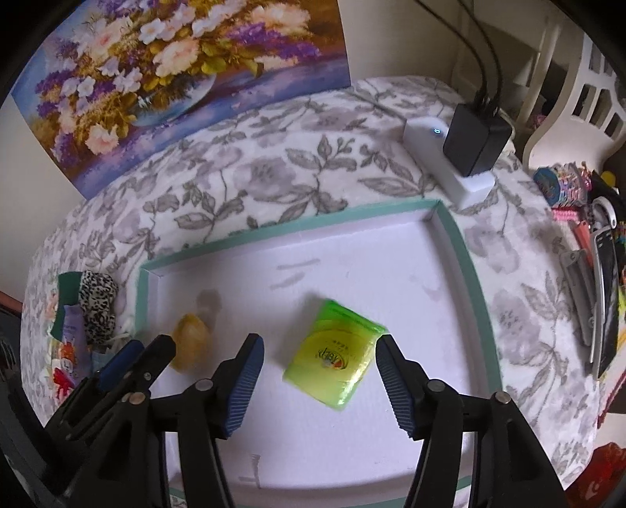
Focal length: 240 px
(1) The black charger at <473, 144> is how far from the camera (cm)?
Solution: 14.7 centimetres
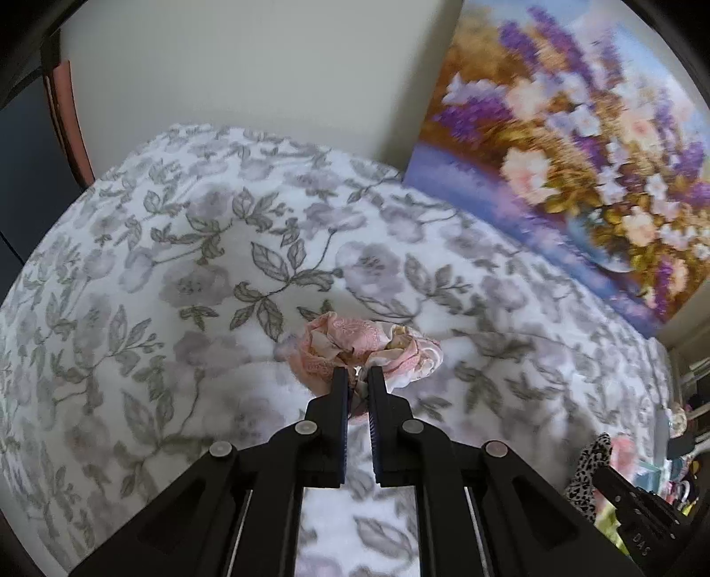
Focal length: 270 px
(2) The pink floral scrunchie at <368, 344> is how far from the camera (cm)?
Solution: 12.6 centimetres
